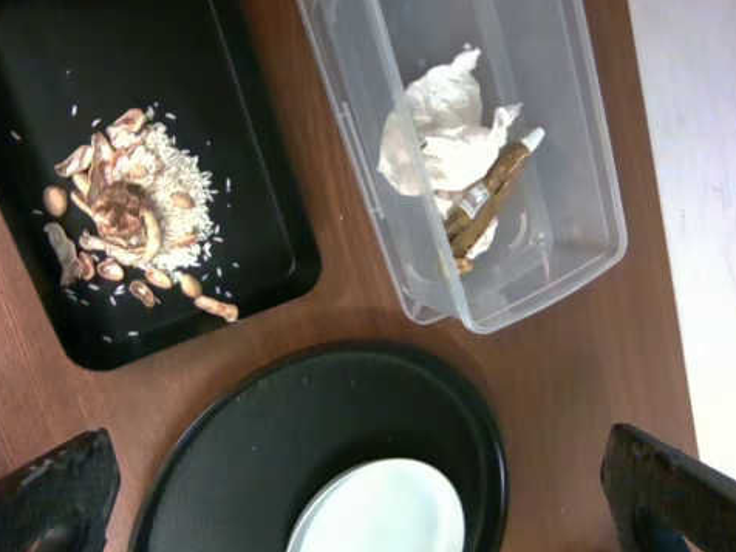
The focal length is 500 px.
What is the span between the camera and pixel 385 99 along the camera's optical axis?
38.4 cm

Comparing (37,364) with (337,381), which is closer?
(37,364)

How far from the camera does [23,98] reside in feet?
1.087

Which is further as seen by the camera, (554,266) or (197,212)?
(554,266)

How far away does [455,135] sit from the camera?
0.430m

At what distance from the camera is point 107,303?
36.4 cm

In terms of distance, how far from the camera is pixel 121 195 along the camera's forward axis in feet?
1.171

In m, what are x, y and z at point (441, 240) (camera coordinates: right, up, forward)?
(0.053, 0.026, 0.365)

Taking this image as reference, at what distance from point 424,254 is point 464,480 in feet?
0.804

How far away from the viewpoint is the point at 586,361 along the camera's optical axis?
583 millimetres

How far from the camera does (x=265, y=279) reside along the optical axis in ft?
1.348

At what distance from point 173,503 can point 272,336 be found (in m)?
0.153

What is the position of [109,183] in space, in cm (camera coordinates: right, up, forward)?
(-18.4, 6.6, 35.3)

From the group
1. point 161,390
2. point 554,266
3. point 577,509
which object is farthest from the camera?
point 577,509

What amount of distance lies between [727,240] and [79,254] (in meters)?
0.645

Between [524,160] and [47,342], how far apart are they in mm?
417

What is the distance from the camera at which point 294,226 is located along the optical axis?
41.4cm

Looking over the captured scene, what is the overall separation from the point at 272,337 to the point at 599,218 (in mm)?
310

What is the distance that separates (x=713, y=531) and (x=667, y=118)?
62.7cm

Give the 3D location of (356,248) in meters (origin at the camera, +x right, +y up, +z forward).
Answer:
(-0.010, 0.025, 0.446)

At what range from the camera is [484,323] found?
38.7 centimetres

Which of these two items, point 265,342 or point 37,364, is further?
point 265,342

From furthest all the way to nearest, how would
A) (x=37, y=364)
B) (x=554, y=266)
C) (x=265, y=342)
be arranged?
(x=554, y=266)
(x=265, y=342)
(x=37, y=364)
